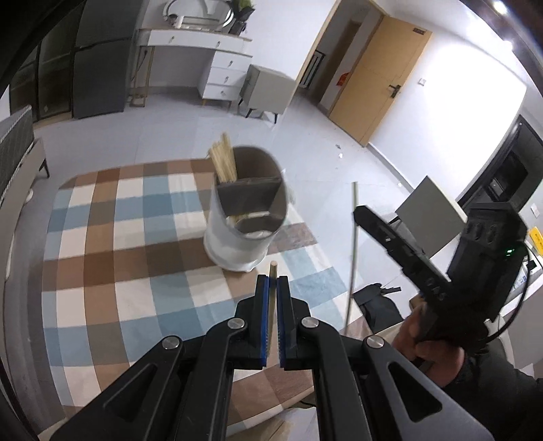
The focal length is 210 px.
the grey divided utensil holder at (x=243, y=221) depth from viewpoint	27.5 centimetres
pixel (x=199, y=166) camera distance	49.0 centimetres
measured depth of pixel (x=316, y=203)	117.7 centimetres
